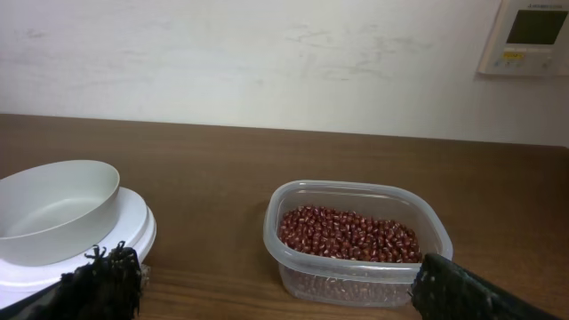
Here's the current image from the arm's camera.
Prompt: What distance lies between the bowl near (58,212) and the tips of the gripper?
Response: 0.320 meters from the fingertips.

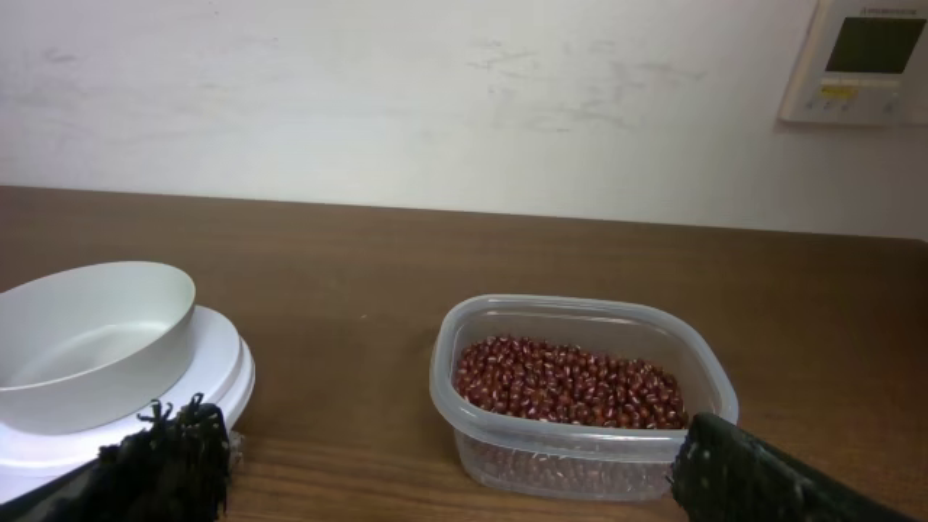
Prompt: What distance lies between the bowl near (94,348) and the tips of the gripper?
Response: 0.320 meters from the fingertips.

